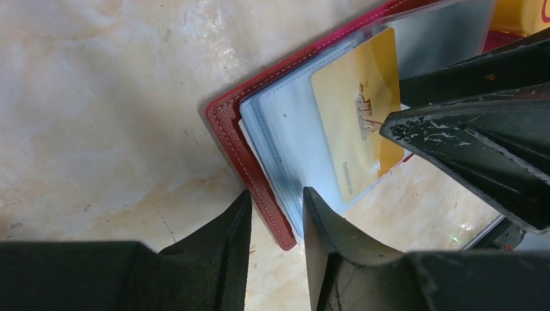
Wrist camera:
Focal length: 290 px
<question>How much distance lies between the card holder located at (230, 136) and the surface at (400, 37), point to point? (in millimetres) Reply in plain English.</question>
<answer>The actual distance between the card holder located at (230, 136) and the surface at (400, 37) is close to 100 millimetres.</answer>
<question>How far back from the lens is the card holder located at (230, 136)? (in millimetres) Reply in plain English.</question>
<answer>The image puts the card holder located at (230, 136) at a depth of 133 millimetres.</answer>
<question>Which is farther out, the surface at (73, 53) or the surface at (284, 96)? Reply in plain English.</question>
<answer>Depth comparison of the surface at (73, 53) and the surface at (284, 96): the farther is the surface at (284, 96).</answer>
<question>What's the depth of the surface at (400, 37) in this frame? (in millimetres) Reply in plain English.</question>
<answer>From the lens, the surface at (400, 37) is about 149 millimetres away.</answer>
